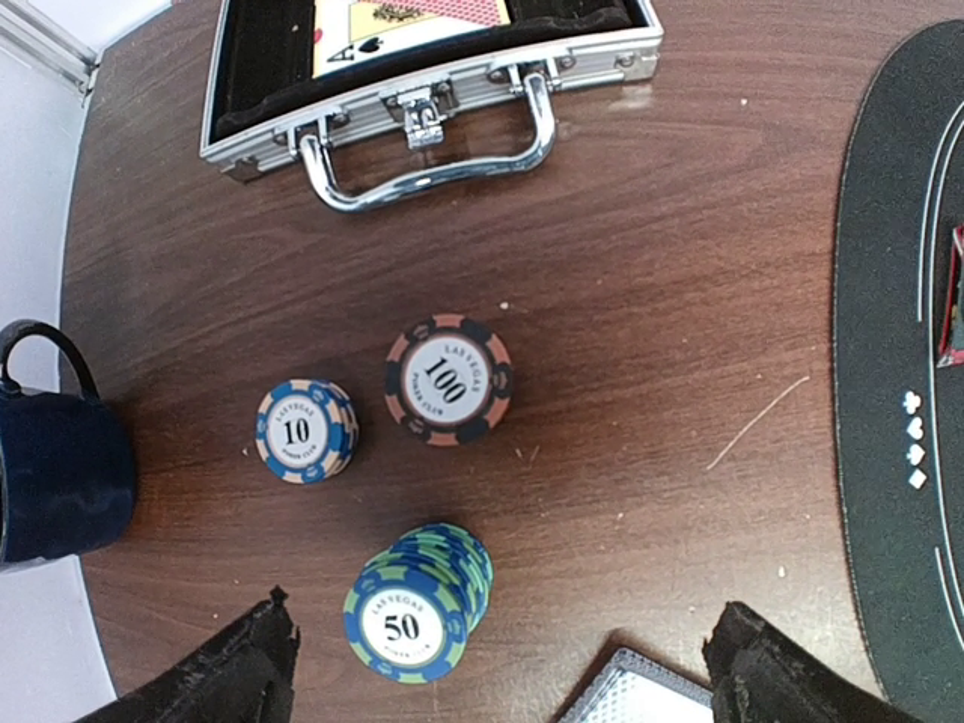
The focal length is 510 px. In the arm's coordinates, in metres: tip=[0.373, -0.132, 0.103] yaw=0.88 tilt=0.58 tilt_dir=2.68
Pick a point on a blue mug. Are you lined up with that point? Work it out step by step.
Blue mug: pixel (68, 475)
Where the gripper would land: (536, 550)
Gap right in the picture: about -0.199 m
Gap up in the picture: about 0.018 m
Picture right, in the arm's axes = (cos(yaw), sin(yaw)) = (cos(0.88), sin(0.88)) = (0.637, 0.771)
Picture up, in the arm's axes = (-sin(yaw), cos(yaw)) = (-0.771, 0.637)
Move = gap right * picture right + gap up * picture up = -0.199 * (0.637, 0.771) + 0.018 * (-0.771, 0.637) = (-0.141, -0.142) m
Goal = tip + move = (0.373, -0.132) + (-0.141, -0.142) = (0.232, -0.274) m
Distance to move = sqrt((-0.141)^2 + (-0.142)^2) = 0.200 m
Lined up (within 0.02 m)? 0.200 >= 0.02, so no
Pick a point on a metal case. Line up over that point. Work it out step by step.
Metal case: pixel (413, 104)
Where the gripper would land: (536, 550)
Gap right in the picture: about -0.043 m
Gap up in the picture: about 0.170 m
Picture right, in the arm's axes = (cos(yaw), sin(yaw)) = (cos(0.88), sin(0.88)) = (0.637, 0.771)
Picture up, in the arm's axes = (-sin(yaw), cos(yaw)) = (-0.771, 0.637)
Move = gap right * picture right + gap up * picture up = -0.043 * (0.637, 0.771) + 0.170 * (-0.771, 0.637) = (-0.158, 0.075) m
Goal = tip + move = (0.373, -0.132) + (-0.158, 0.075) = (0.215, -0.057) m
Distance to move = sqrt((-0.158)^2 + 0.075^2) = 0.175 m
Lined up already (within 0.02 m)? 0.175 >= 0.02, so no
